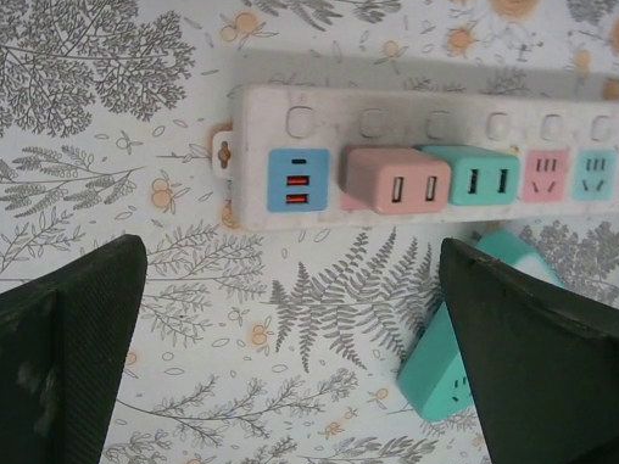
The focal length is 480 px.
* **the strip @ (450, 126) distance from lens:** 11 inches
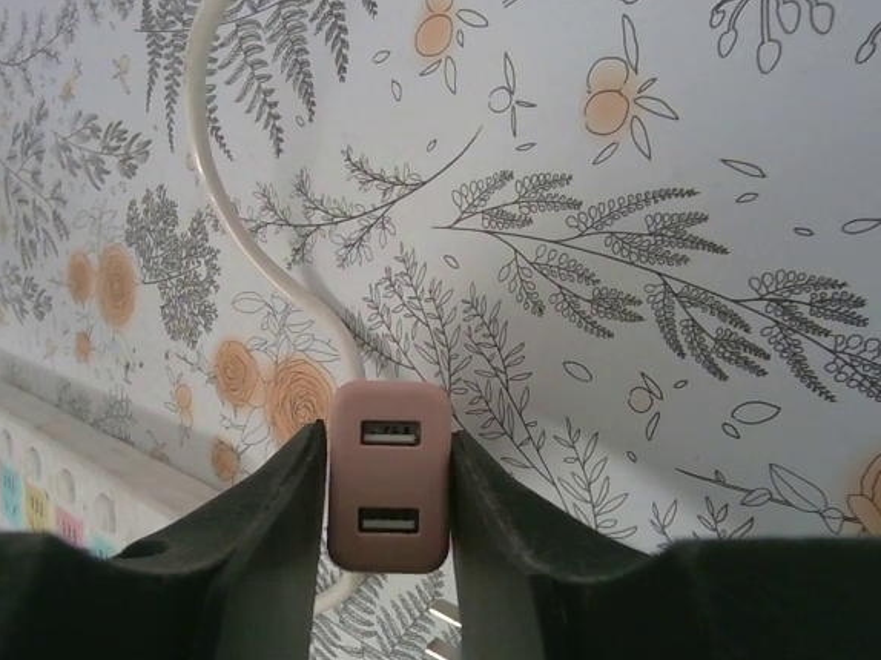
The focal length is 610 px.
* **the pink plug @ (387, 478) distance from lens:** 5 inches
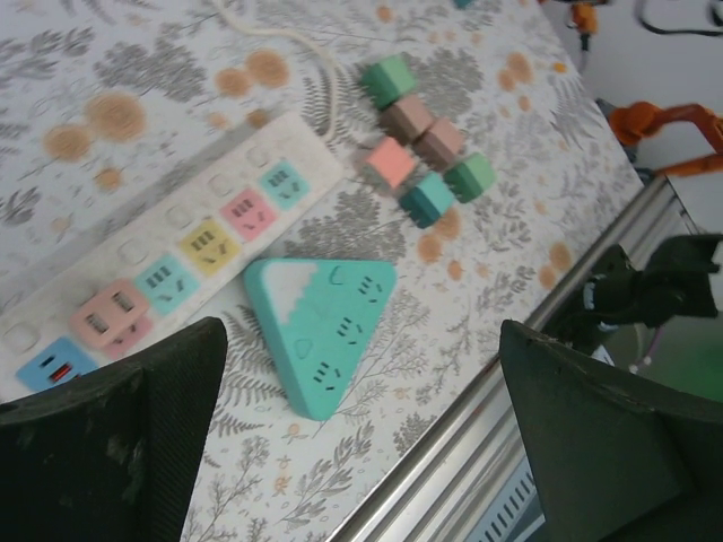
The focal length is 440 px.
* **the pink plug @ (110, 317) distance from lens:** 10 inches
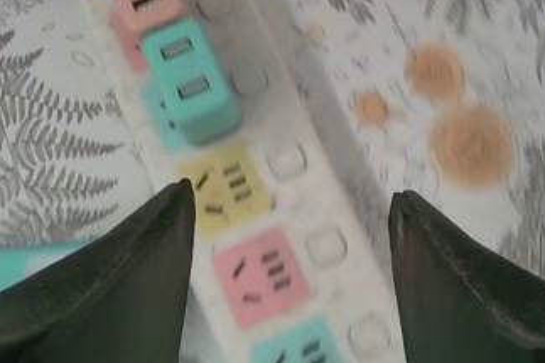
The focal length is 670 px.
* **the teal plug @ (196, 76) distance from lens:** 10 inches
